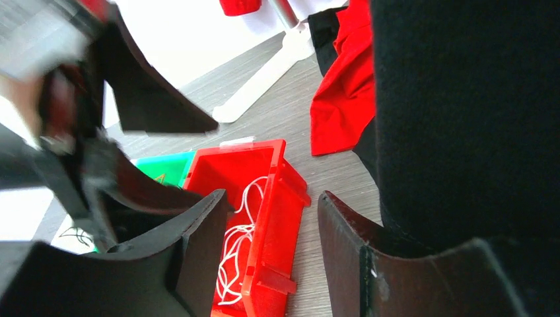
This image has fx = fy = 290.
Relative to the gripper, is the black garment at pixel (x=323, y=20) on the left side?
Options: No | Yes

No

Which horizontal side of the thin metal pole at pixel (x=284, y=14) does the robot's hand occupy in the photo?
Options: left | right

left

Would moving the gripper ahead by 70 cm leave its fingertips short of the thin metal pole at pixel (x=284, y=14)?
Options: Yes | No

No

